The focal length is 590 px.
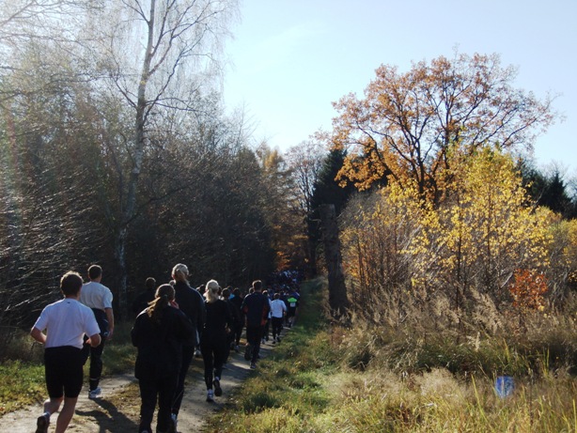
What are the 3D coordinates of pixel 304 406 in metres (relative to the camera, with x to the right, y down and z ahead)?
(0.23, 2.66, 8.34)

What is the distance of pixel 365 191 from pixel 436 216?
3270 centimetres

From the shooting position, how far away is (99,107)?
64.6ft

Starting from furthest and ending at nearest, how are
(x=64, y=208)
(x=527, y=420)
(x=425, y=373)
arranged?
(x=64, y=208), (x=425, y=373), (x=527, y=420)

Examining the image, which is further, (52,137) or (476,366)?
(52,137)

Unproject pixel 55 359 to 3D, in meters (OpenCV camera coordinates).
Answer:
(-2.34, 1.44, 5.97)

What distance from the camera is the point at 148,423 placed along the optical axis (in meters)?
6.37

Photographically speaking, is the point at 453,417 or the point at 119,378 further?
the point at 119,378

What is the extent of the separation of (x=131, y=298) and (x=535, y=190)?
34176mm

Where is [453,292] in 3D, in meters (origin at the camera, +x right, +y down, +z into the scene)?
(3.70, 1.71, 13.33)

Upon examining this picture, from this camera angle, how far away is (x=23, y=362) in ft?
38.4

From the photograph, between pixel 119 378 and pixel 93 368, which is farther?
pixel 119 378

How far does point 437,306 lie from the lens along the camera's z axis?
11.1 m

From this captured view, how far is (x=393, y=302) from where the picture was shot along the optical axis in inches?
485

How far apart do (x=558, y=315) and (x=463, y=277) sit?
9.77ft

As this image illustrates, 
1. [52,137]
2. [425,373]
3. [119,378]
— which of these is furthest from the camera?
[52,137]

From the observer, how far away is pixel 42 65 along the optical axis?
1190cm

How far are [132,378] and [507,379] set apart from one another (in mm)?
6588

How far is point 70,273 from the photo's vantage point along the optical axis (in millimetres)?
6254

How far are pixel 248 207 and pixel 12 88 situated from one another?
20.6 metres

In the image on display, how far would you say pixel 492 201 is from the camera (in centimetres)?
1424

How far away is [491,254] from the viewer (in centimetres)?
1442

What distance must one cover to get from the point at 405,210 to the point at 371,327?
6.99 metres
